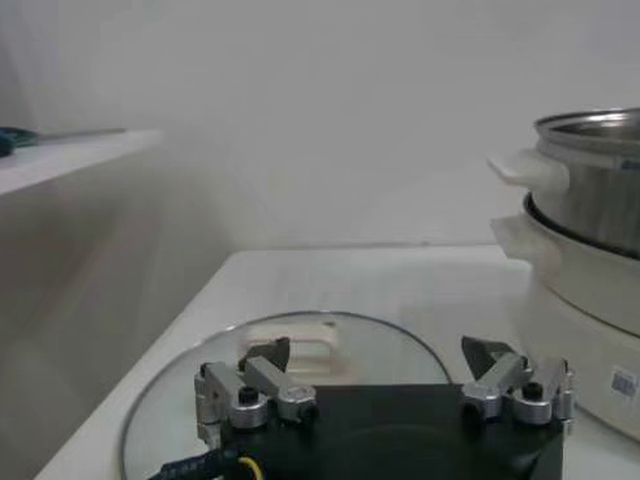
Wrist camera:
Seen from the camera, pixel (99, 429) lies at a depth of 0.38 m.
The range from the camera to pixel (0, 390) is 0.91 m.
Looking at pixel (248, 312) and pixel (133, 89), the one further back is pixel (133, 89).
The camera sees pixel (615, 386) at a depth of 0.29 m.
Pixel (352, 208) appears at a camera distance of 0.69 m.
The distance between the lens and pixel (265, 77) is 0.64 m.
The segment joining pixel (0, 390) and pixel (265, 77) has a length of 0.83 m.
